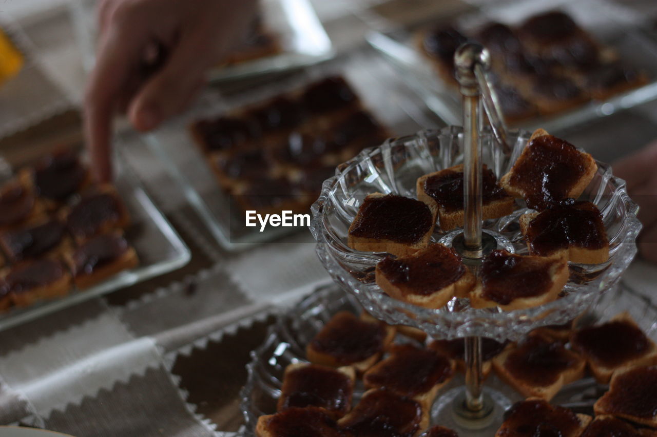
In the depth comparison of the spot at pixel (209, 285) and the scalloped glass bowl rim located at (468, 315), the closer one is the scalloped glass bowl rim located at (468, 315).
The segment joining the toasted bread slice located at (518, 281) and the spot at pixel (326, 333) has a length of 8in.
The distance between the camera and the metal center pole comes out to 22in.
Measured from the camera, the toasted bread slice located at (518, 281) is 21in away.
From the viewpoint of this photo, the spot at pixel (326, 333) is 28in away.
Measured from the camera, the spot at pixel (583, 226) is 22in away.
